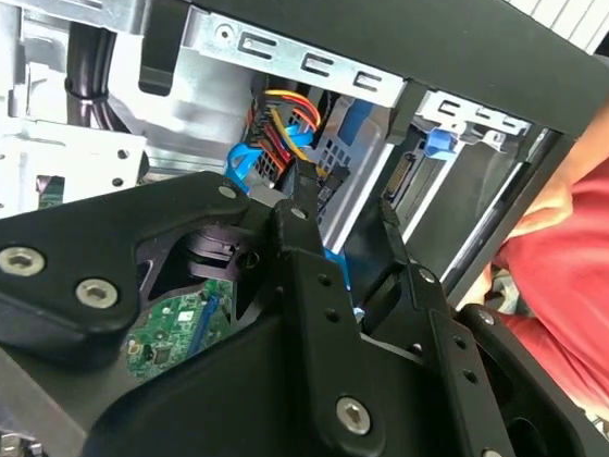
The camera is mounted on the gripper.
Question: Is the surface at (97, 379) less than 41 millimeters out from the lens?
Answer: no

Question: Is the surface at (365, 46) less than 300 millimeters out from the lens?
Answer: yes

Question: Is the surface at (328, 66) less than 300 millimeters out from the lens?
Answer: yes

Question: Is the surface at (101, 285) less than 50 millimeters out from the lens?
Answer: no

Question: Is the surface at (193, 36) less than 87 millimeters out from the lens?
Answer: no

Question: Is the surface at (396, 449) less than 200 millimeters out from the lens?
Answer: yes

